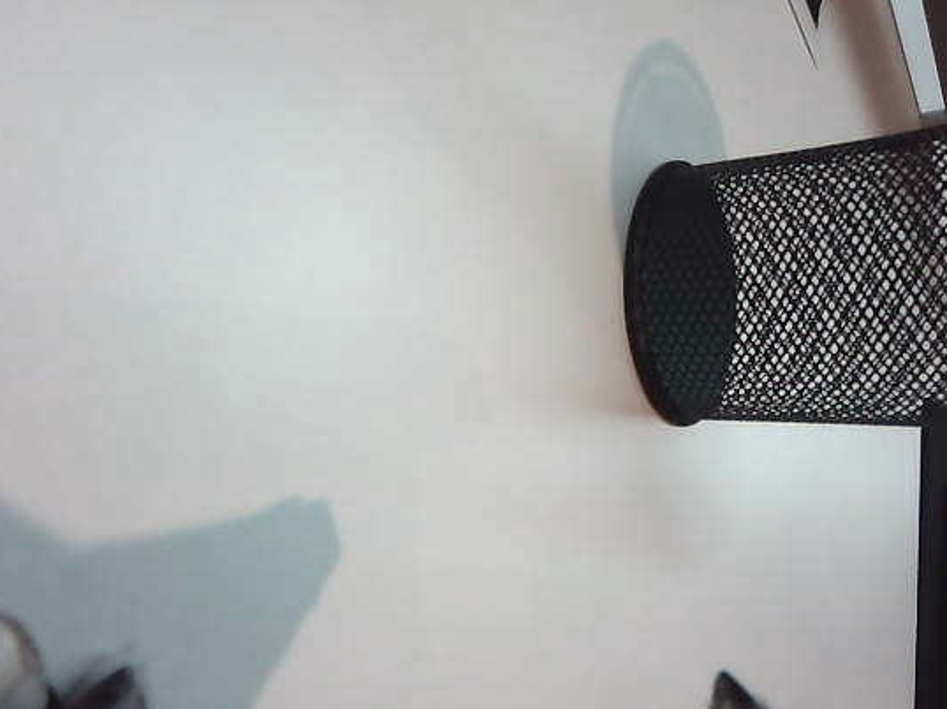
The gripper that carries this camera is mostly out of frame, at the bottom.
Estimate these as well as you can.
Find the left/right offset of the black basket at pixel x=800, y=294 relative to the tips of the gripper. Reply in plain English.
That's 9.4 cm right.
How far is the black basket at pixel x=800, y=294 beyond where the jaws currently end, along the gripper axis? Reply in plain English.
About 14.8 cm, forward only.
